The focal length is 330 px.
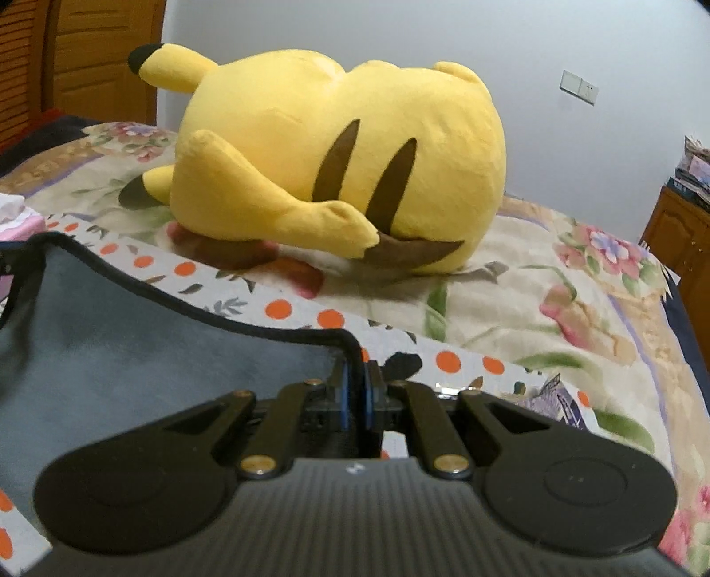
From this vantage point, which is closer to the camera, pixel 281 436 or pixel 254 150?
pixel 281 436

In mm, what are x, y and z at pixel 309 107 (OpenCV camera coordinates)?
(-46, -181, 286)

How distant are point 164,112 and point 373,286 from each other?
5.830ft

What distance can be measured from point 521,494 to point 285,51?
1.379 ft

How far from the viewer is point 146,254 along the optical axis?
27.7 centimetres

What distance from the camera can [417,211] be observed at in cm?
28.5

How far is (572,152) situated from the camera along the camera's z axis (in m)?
1.075

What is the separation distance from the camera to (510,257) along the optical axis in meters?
0.438

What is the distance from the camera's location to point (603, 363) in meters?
0.288

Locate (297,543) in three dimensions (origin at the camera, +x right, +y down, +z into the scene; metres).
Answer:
(-0.009, 0.036, 0.036)

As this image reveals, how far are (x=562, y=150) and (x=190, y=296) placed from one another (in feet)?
4.704

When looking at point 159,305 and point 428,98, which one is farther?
point 428,98

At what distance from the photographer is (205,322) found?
18.9 cm

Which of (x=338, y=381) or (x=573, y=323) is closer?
(x=338, y=381)

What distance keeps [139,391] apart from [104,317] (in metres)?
0.062

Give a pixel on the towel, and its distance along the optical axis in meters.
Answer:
[133, 355], 0.165 meters

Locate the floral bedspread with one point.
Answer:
[554,288]

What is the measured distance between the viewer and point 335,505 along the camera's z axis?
4.5 centimetres

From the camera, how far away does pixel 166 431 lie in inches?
2.41
